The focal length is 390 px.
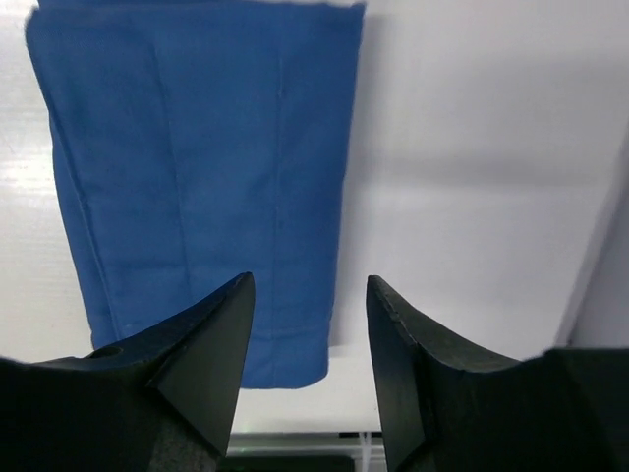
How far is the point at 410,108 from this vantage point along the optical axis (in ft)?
0.699

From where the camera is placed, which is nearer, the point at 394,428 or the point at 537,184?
the point at 394,428

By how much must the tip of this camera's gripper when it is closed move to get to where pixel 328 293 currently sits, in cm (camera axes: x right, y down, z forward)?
(0.9, 1.5, 7.2)

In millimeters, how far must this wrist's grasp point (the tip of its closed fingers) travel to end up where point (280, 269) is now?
58

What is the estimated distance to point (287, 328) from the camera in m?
0.225

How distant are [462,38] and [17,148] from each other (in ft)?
0.820

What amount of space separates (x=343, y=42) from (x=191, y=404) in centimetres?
14.8

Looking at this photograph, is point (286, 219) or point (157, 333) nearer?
point (157, 333)

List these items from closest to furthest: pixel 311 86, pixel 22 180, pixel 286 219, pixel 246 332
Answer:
pixel 246 332 < pixel 311 86 < pixel 286 219 < pixel 22 180

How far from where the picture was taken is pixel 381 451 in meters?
0.330

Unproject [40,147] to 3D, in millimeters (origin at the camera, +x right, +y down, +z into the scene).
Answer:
(-158, -49, 214)

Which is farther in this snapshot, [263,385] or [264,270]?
[263,385]

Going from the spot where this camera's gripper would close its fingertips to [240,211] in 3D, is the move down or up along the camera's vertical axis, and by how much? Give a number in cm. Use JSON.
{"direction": "up", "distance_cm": 2.9}

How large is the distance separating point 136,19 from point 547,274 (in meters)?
0.280

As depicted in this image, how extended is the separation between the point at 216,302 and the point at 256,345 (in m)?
0.127

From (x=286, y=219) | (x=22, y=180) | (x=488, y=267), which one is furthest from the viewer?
(x=488, y=267)

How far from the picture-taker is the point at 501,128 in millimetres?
220

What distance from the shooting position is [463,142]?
0.222 meters

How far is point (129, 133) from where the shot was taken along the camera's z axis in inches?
6.52

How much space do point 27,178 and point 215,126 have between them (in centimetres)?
13.7

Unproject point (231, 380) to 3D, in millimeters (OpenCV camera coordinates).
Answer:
(-27, 43, 114)

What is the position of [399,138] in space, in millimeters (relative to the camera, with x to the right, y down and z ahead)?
(44, -55, 220)

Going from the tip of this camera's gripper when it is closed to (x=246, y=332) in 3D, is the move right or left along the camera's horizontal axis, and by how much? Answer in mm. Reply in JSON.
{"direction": "left", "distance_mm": 21}

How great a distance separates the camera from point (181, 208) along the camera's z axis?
0.184 m

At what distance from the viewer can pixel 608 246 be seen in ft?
0.843

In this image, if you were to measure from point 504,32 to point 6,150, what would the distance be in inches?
10.97

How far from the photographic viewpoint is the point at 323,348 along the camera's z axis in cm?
24.2
